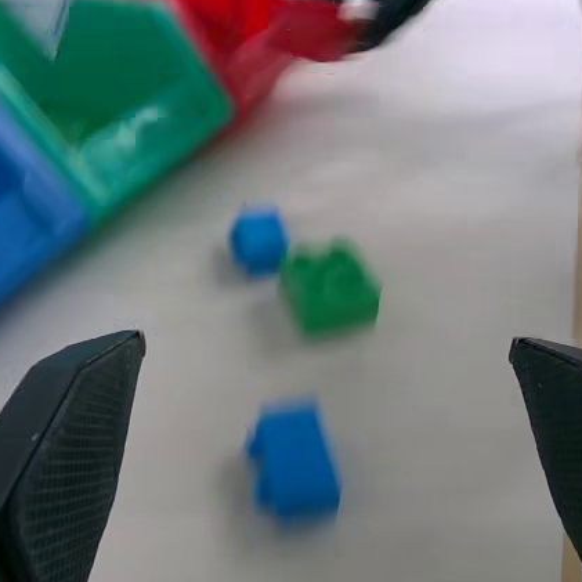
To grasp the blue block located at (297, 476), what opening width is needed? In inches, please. 0.9 in
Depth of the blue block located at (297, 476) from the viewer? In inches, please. 6.2 in
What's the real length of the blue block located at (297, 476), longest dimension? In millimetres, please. 34 mm
